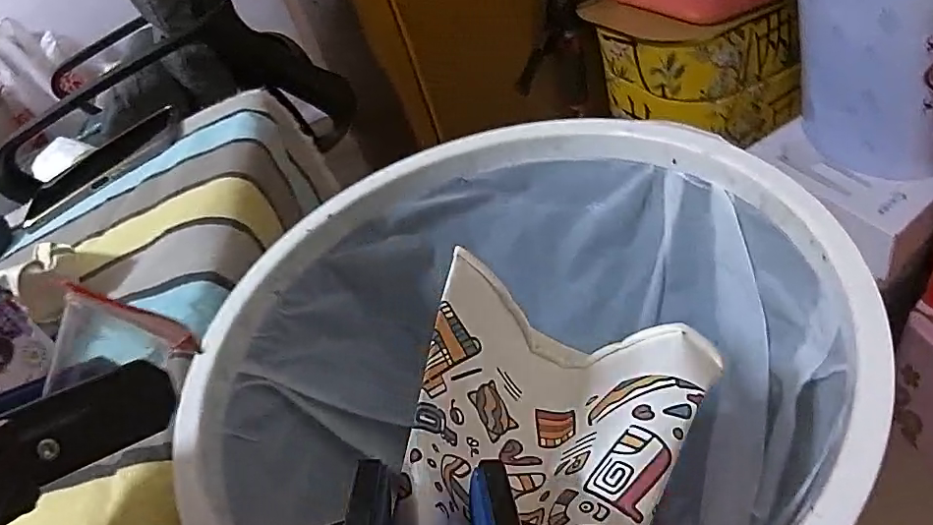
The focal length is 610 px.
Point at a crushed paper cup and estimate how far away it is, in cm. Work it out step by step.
Position in the image: (535, 427)
Opposite edges: (418, 390), (670, 477)
Size in pixels = √((670 − 418)² + (477 − 390)²) = 267 px
Physical size ≈ 6.0 cm
Distance from the camera = focal length × physical size ÷ size in pixels = 610 × 6.0 ÷ 267 = 13.7 cm
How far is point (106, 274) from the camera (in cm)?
31.3
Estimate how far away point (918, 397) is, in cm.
51.5
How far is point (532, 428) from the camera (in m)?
0.139
